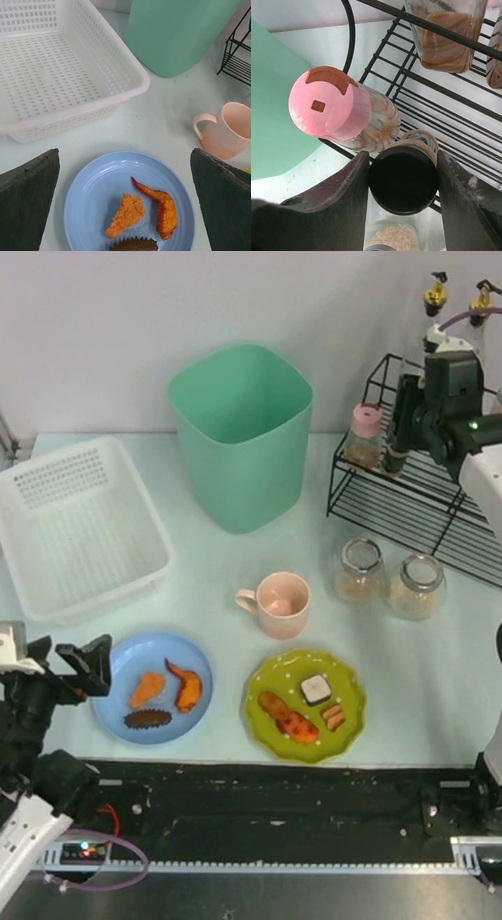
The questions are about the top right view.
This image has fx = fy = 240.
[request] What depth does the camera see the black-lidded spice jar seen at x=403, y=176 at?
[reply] 13.1 cm
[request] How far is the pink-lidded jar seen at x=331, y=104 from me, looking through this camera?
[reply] 15.8 cm
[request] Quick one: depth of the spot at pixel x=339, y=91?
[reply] 15.8 cm
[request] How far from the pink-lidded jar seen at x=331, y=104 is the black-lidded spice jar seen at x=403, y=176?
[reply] 6.6 cm
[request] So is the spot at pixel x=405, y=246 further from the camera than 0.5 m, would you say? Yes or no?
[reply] no
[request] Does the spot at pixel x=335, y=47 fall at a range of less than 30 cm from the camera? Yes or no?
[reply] no
